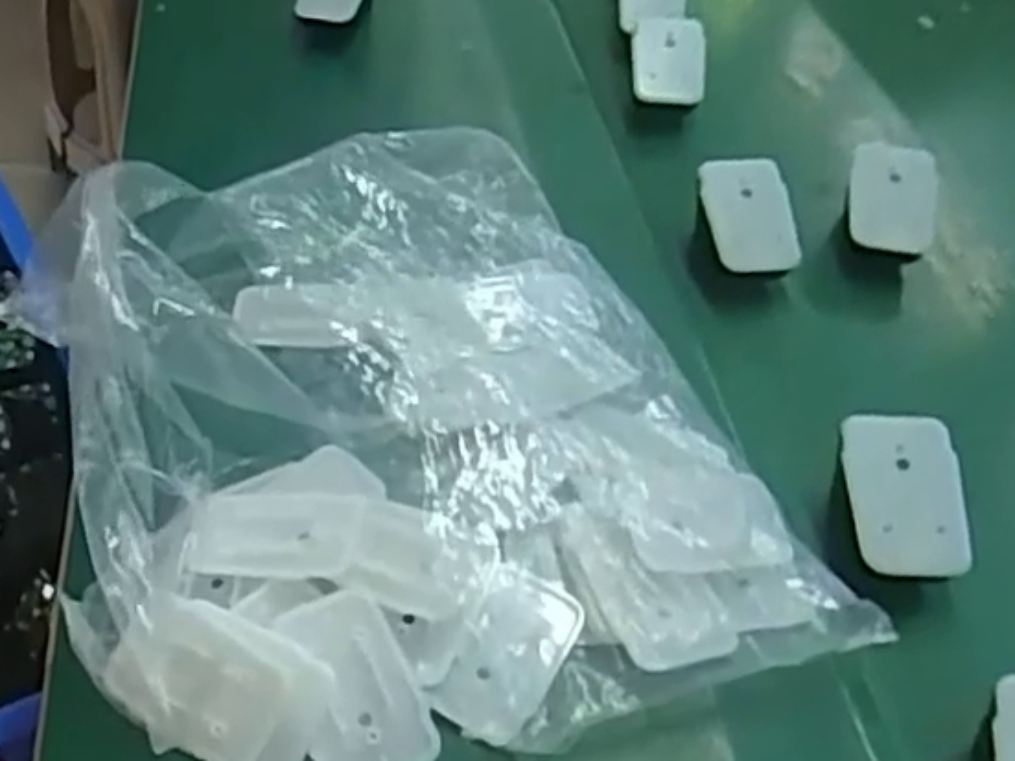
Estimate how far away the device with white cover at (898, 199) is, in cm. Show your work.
Endpoints: (892, 144), (892, 255)
Actual span: about 5.8 cm
Apparent span = 255 - 144 = 111 px
Focal length: about 1120 px
Depth = focal length * actual span / apparent span = 1120 * 5.8 / 111 = 58.5 cm
